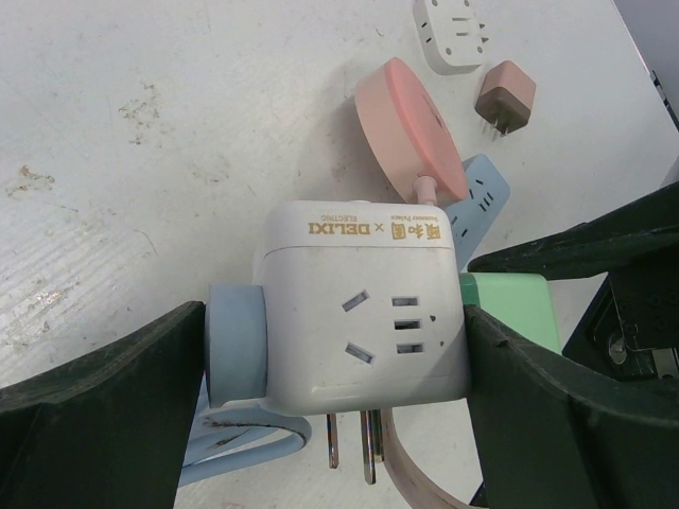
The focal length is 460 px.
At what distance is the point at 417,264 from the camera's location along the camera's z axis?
0.13 meters

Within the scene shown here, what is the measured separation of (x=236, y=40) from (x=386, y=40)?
12.2 cm

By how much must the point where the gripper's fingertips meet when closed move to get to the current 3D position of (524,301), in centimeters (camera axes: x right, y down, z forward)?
(6.7, -0.2, 1.1)

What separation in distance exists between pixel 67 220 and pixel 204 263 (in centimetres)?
7.3

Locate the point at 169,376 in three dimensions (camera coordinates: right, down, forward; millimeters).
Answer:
(-43, 31, 117)

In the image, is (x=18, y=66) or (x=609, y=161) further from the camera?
(x=609, y=161)

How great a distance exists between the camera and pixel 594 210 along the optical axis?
0.46 m

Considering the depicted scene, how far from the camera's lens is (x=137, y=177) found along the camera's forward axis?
10.16 inches

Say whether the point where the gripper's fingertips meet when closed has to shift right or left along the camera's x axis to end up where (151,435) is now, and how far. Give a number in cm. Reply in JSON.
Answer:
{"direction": "left", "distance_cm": 4.2}

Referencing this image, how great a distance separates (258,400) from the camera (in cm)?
12.3

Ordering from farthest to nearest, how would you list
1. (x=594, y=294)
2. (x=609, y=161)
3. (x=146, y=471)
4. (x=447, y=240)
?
(x=609, y=161) > (x=594, y=294) > (x=447, y=240) > (x=146, y=471)

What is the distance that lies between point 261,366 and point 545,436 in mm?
68

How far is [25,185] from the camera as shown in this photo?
0.763 ft

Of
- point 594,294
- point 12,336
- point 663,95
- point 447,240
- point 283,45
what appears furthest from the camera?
point 663,95

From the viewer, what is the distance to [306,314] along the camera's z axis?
11.7 cm

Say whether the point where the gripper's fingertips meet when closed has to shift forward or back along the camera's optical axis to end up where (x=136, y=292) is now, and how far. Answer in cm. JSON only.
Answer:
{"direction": "forward", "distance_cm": 10.1}

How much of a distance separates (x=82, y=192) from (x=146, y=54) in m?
0.09

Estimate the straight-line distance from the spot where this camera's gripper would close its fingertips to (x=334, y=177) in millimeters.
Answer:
183

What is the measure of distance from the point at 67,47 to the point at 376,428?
0.25m

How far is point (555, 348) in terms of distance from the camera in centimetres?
15.9

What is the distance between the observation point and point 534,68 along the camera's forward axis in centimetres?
43.8

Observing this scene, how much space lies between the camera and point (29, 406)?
0.230 feet

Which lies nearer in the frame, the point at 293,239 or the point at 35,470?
the point at 35,470

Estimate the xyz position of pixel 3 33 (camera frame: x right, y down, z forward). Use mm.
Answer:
(-171, -113, 236)

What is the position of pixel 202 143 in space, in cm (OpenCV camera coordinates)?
(-8.2, -6.6, 27.8)

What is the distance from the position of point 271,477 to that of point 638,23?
2.220 ft

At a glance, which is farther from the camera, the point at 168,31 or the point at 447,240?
the point at 168,31
